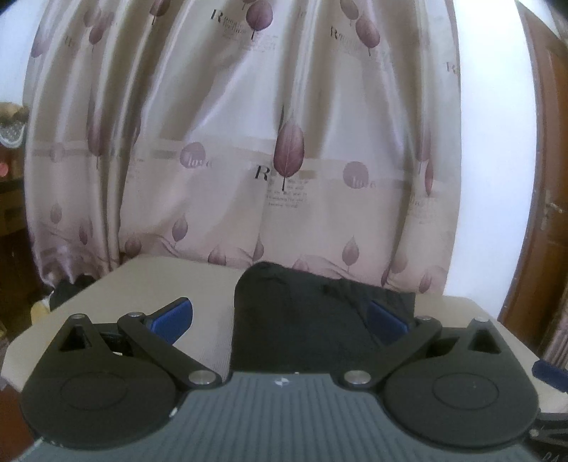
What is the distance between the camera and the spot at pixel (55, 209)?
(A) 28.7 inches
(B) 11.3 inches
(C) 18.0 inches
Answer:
(A) 28.7 inches
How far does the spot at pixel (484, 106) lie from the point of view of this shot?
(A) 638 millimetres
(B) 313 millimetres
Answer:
(A) 638 millimetres
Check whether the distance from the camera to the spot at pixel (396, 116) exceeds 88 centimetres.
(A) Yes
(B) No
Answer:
(B) No
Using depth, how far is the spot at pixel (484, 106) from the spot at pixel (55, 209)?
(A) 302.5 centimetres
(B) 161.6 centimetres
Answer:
(B) 161.6 centimetres
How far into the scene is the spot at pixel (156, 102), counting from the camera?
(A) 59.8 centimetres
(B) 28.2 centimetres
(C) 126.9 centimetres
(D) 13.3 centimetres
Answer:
(A) 59.8 centimetres
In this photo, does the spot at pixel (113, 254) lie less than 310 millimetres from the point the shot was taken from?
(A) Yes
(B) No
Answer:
(B) No
